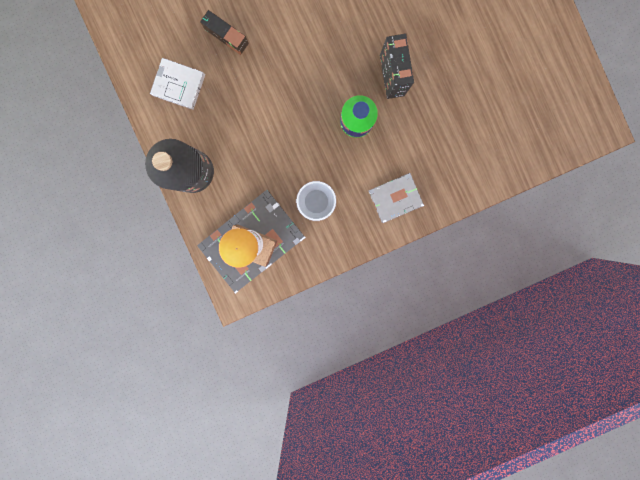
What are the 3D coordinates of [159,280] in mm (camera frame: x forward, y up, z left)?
(2228, -115, 456)

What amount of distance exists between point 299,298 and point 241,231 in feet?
3.120

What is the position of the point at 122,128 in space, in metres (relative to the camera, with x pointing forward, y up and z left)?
(2.214, 0.315, 0.558)

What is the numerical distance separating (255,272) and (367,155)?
1.075 feet

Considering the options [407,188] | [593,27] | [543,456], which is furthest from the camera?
[593,27]

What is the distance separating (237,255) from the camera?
4.223 feet

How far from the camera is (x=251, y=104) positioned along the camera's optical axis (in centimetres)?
158.7

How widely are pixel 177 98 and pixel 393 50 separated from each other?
1.455 ft

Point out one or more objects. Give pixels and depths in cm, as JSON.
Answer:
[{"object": "box", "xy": [224, 32], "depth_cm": 151.5}]

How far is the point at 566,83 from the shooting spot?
1.585 metres

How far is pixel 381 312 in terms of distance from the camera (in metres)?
2.231

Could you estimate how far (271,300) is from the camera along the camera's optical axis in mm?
1600

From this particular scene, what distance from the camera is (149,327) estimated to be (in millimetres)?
2232

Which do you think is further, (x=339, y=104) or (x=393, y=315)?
(x=393, y=315)

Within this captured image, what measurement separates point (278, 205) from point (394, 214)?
0.232m

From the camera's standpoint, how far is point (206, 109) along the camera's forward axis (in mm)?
1587

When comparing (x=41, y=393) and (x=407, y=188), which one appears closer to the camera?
(x=407, y=188)

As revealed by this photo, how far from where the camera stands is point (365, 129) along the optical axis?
4.809 feet
